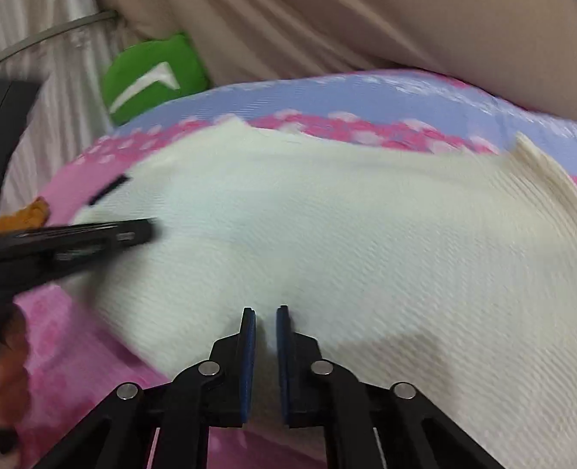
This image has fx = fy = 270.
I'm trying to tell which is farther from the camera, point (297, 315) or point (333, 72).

point (333, 72)

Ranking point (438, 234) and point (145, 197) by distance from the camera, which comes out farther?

point (145, 197)

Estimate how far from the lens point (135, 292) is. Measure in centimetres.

13.8 cm

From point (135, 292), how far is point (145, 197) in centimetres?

10.5 cm

